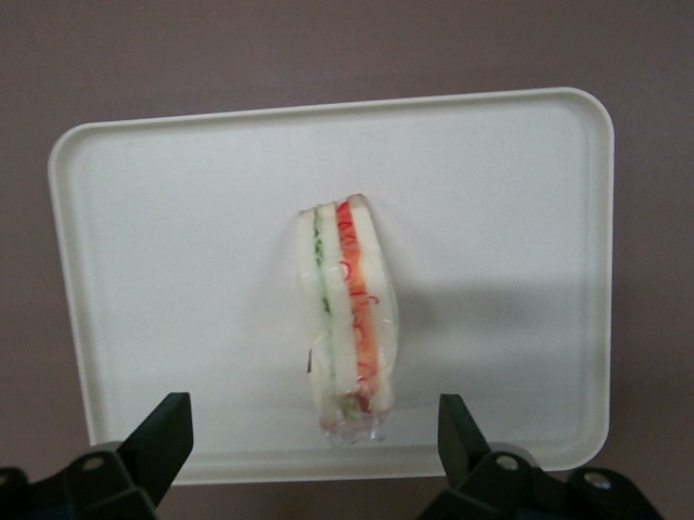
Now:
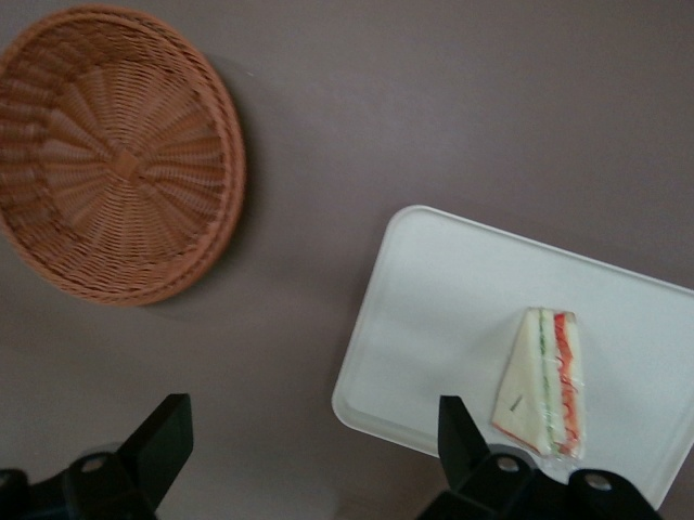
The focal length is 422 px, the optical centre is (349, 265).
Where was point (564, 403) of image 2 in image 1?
[355, 325]
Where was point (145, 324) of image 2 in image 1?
out of view
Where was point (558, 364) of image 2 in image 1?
[343, 271]
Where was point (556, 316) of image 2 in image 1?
[339, 208]
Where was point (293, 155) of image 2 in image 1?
out of view
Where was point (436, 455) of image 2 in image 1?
[279, 479]
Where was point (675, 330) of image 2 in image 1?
[514, 162]
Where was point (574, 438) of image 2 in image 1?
[372, 375]
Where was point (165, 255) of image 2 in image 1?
out of view
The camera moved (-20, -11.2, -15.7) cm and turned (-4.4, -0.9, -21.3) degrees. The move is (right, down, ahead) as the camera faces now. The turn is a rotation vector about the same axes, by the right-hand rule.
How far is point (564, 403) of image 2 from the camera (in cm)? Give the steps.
Match in image 1: (355, 325)
Lens distortion: small
Without the rotation = (355, 325) rotated by (4.4, 0.9, 21.3) degrees = (345, 292)
Parallax in x = 345 - 564 = -219 px
Pixels from centre = 345 - 349 = -4 px
Depth = (focal length * move right - pixels from centre * move ahead) / parallax = (422 * (-20) - (-4) * (-15.7)) / (-219) = (-8440 - 62.8) / (-219) = -8502.8 / (-219) = 38.8 cm
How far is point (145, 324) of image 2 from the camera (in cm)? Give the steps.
Match in image 1: out of view, so can't triangulate
Estimated depth ~ 50.4 cm
